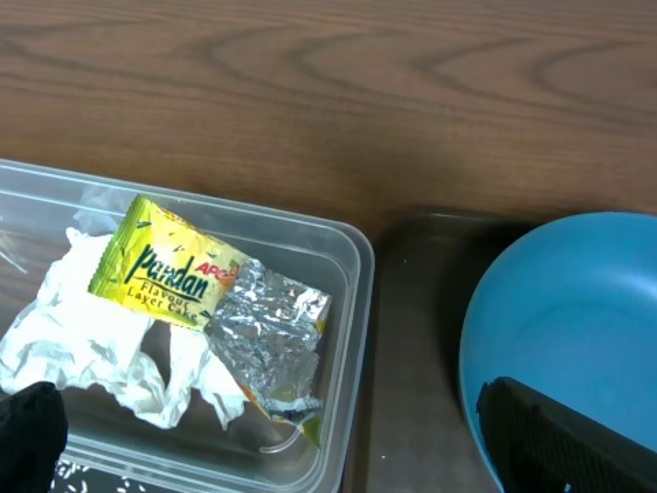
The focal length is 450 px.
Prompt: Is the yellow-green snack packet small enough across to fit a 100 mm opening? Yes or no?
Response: Yes.

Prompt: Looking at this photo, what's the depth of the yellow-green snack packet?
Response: 241 mm.

